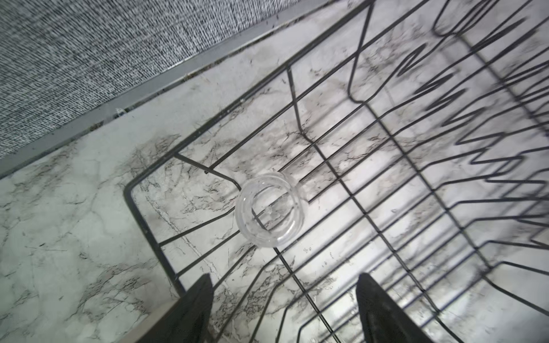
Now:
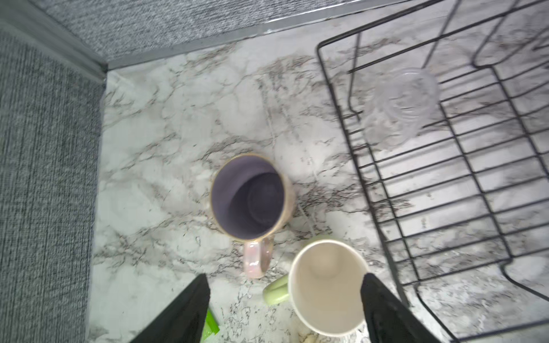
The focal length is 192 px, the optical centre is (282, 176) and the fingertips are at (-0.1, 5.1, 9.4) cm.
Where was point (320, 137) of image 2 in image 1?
[215, 233]
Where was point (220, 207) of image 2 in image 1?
out of view
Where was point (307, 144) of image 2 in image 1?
[203, 247]
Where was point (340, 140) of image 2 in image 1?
[238, 229]
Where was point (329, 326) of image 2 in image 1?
out of view
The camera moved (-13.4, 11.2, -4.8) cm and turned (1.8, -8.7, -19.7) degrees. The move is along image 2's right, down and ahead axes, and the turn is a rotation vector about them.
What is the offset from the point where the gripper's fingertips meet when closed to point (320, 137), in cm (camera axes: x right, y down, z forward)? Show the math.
In image 1: (215, 233)
Lens distortion: small
Corrected for the turn = (215, 233) rotated by (-1.8, 8.7, 19.7) degrees = (230, 217)
Parallax in x = 230 - 320 = -90 px
Pixels from centre = 230 - 282 = -52 px
Depth = (focal length * move right - pixels from centre * move ahead) / parallax = (192 * (-13.4) - (-52) * (-4.8)) / (-90) = (-2572.8 - 249.6) / (-90) = -2822.4 / (-90) = 31.4 cm
Right of the camera: about 6.2 cm
Down from the camera: about -6.0 cm
From the fingertips = (right, down, depth) - fingertips = (6.2, -6.0, 31.4) - (-0.1, 5.1, 9.4) = (6.3, -11.1, 22.0) cm
If I closed now, would that point be between the fingertips? no
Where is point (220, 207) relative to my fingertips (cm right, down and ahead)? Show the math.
In image 1: out of view, so can't triangulate
Depth: about 21.2 cm
Right of the camera = (x - centre x) * depth / focal length = (220 - 282) * 21.2 / 192 = -6.8 cm
Down from the camera = (y - centre y) * depth / focal length = (207 - 176) * 21.2 / 192 = 3.4 cm
From the fingertips = (right, down, depth) - fingertips = (-6.8, 3.4, 21.2) - (-0.1, 5.1, 9.4) = (-6.7, -1.7, 11.8) cm
If I closed now, would that point be between the fingertips? no
